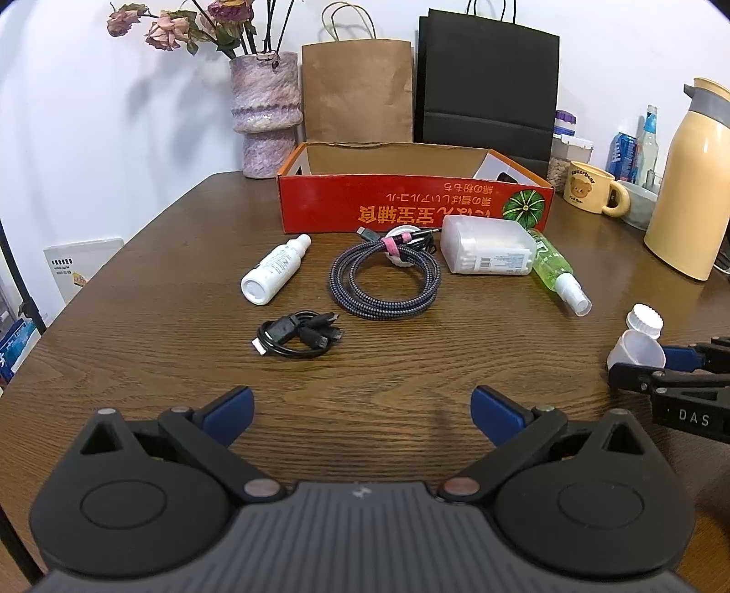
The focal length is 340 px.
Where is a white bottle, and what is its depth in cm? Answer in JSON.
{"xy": [264, 281], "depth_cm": 26.0}
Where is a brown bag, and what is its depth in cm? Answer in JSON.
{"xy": [358, 83], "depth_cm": 52.8}
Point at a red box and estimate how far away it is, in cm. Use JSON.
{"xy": [333, 188], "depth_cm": 35.2}
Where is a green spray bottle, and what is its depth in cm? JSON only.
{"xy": [551, 266], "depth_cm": 28.8}
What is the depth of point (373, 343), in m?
0.24
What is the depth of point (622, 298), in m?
0.29
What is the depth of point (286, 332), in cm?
23.5
